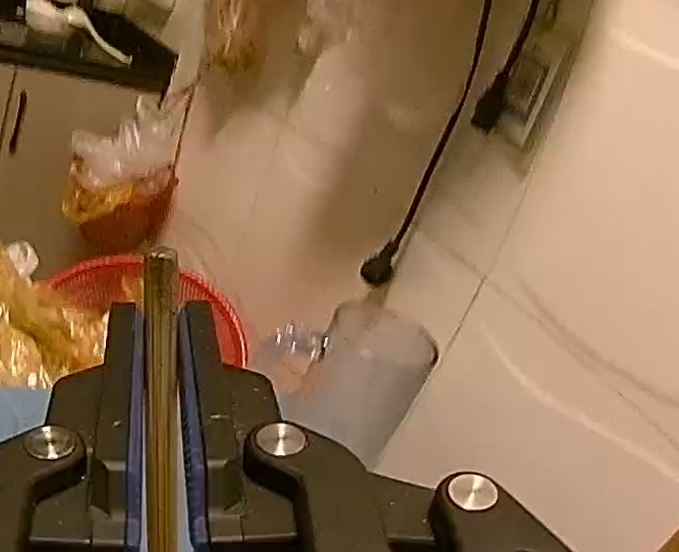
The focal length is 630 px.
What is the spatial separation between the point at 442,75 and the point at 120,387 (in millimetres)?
575

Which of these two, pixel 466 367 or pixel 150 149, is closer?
pixel 466 367

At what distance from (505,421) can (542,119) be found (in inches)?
10.79

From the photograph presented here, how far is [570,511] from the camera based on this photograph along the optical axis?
0.497m

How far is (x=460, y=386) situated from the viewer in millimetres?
617

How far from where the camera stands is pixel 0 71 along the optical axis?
1.074 metres

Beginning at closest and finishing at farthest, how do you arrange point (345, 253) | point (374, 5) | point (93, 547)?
point (93, 547) < point (374, 5) < point (345, 253)

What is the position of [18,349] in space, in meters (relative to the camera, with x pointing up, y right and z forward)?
(-0.099, -0.370, 0.669)

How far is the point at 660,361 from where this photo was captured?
0.453 m

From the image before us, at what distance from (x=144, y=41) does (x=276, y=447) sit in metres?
1.515

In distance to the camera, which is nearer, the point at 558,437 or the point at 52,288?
the point at 558,437

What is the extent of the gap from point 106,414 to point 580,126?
0.524 meters

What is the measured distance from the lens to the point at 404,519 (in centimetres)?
7.7

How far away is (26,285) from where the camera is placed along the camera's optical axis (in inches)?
28.45

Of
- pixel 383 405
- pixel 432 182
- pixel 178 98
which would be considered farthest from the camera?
pixel 178 98

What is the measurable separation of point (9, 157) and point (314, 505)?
4.389ft

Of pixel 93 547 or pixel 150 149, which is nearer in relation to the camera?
pixel 93 547

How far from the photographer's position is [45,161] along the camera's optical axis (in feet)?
4.026

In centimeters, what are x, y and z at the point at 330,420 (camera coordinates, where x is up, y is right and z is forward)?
(-9.6, -0.3, 41.6)

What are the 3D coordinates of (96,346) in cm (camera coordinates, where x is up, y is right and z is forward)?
(-10.3, -32.4, 80.4)

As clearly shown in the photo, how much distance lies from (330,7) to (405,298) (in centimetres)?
31.6

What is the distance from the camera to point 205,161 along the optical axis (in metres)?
1.115

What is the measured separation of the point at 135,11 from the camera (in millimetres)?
1479
